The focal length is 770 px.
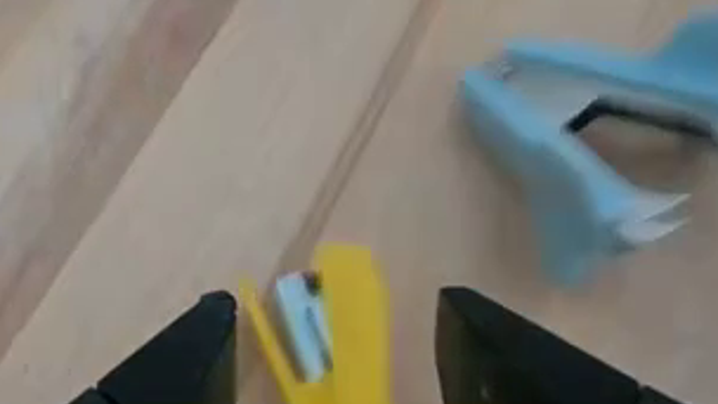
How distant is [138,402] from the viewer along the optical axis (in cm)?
6.8

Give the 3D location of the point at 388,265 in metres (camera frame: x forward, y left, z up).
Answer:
(0.161, -0.006, -0.013)

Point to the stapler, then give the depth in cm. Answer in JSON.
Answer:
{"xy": [327, 348], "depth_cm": 13.6}

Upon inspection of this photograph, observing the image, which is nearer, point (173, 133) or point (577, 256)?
point (577, 256)

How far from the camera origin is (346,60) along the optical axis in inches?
7.34

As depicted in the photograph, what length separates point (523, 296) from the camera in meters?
0.16

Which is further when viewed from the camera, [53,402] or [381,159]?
[381,159]

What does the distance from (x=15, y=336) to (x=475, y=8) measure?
13.3cm

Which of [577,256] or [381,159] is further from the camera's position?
[381,159]

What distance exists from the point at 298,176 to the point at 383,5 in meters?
0.05

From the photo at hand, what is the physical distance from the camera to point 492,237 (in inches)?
6.51

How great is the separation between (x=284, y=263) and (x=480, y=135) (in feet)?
0.17

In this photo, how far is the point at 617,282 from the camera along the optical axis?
6.37 inches

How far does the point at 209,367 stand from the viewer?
0.08 metres

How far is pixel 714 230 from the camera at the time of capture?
16.8 cm

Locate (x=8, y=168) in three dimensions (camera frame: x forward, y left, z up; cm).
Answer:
(16.9, 8.2, 0.8)

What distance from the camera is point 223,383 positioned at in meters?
0.09

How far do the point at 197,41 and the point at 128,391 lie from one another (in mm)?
132
